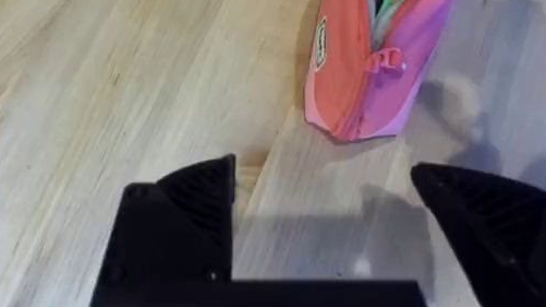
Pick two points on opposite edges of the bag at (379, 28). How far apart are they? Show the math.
Real size: about 8.3 cm
Endpoints: (321, 4), (432, 51)
Size in the image = sqrt((432 - 321)^2 + (51 - 4)^2) = 121 px
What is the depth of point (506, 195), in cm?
16.7
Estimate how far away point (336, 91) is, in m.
0.279
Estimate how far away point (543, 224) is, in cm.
14.6
